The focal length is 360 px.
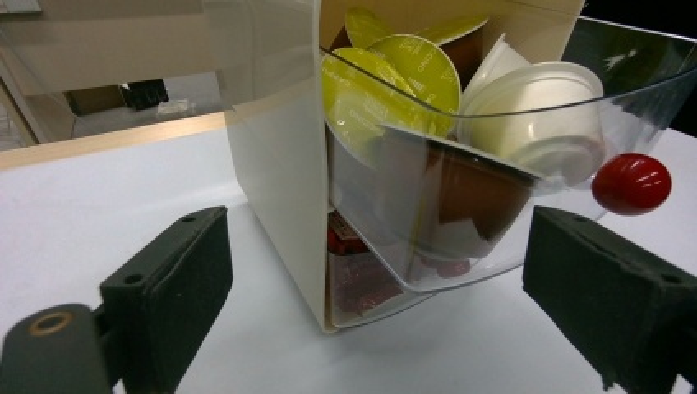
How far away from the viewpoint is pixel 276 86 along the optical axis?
138 millimetres

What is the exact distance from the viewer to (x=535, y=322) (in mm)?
220

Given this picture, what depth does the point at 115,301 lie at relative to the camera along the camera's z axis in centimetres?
6.0

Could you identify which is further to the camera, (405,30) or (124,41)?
(124,41)

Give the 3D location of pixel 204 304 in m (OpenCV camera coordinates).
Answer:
(-0.033, 0.024, 0.080)

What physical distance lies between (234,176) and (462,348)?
241 mm

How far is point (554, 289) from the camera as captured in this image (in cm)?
8.3

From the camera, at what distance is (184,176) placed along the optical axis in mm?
332

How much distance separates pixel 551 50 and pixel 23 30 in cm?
164.9

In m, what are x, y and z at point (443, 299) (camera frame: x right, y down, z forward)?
(0.061, 0.067, 0.232)

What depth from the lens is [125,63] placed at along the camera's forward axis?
54.00 inches

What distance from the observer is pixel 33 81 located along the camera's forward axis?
1.287 meters

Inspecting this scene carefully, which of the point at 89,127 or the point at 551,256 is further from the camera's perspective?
the point at 89,127

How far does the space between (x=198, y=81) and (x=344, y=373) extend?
2.387 metres

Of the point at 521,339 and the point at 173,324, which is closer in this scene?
the point at 173,324

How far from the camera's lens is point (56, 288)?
23.0 cm

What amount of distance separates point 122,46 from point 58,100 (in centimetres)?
57.2
